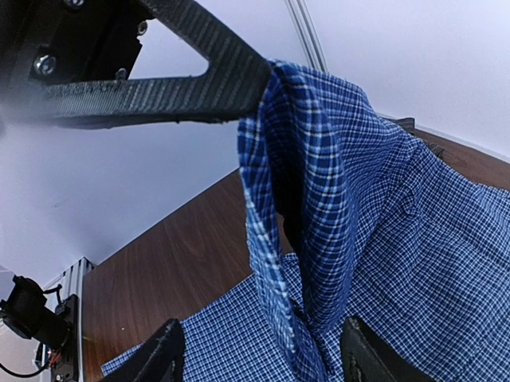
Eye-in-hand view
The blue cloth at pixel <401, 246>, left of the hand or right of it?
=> right
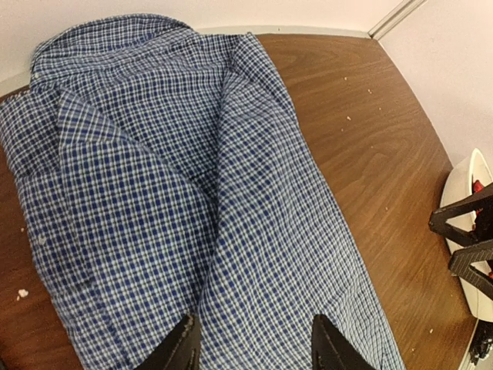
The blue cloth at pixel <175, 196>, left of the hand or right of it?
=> left
